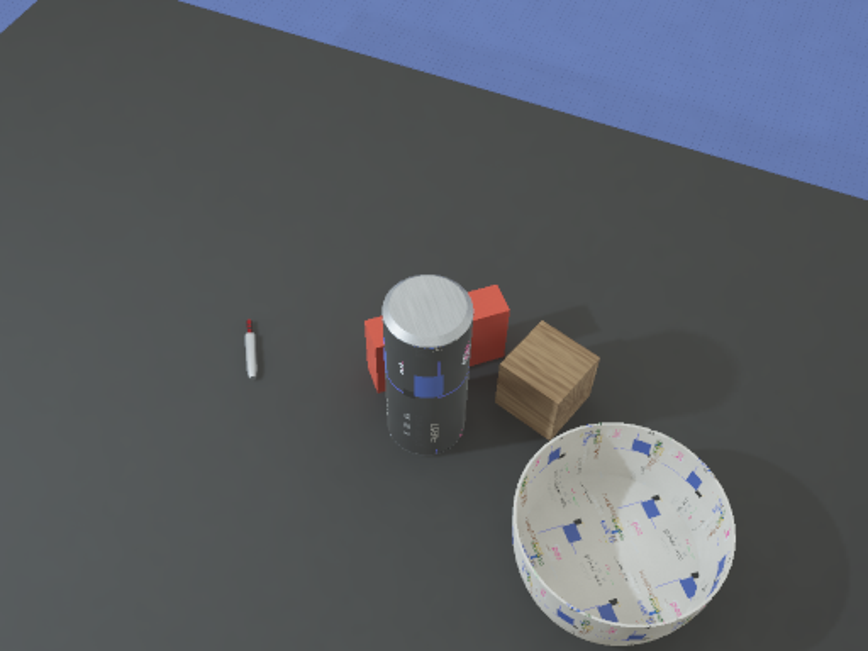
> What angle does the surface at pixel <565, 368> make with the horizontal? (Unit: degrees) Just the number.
0
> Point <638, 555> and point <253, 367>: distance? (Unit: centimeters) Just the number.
29.0
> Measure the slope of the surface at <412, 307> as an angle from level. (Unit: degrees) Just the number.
0
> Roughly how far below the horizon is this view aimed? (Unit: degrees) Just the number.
54
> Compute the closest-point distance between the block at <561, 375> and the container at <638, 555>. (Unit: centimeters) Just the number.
2.4
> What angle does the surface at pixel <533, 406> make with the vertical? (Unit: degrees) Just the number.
0
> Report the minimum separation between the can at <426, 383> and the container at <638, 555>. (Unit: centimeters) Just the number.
5.9
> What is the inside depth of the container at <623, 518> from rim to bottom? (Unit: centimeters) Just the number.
5.2
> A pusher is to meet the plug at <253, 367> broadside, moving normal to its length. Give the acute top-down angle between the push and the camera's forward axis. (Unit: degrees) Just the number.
81
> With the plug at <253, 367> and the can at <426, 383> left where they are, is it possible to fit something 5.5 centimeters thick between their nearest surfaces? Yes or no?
yes
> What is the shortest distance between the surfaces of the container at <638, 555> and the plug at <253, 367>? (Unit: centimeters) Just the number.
20.7
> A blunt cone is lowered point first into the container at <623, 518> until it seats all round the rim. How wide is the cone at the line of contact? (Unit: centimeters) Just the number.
12.6
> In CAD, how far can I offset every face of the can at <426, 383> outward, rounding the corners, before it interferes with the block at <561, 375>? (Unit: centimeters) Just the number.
2.5
